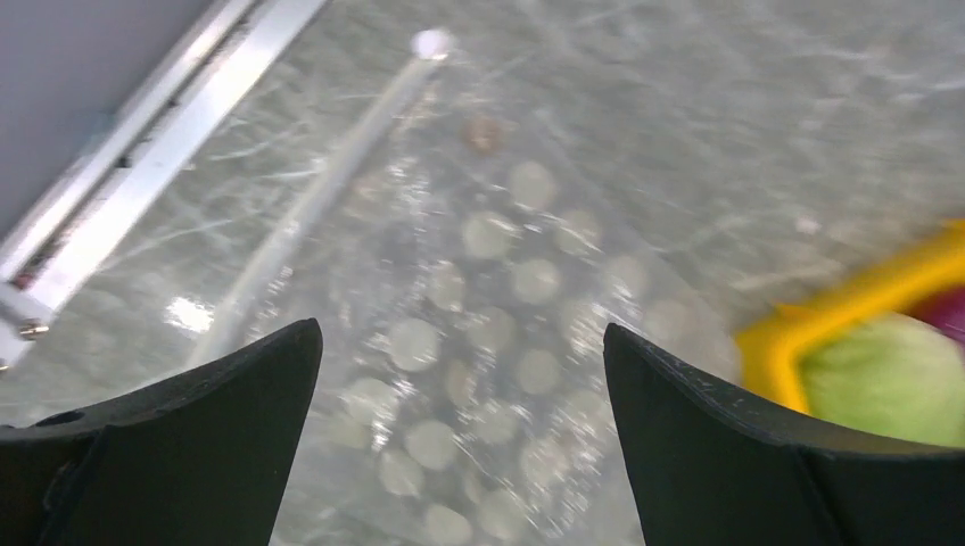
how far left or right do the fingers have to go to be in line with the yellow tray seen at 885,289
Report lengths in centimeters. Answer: Right by 24.3 cm
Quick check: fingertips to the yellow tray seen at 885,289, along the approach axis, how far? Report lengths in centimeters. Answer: Approximately 9.6 cm
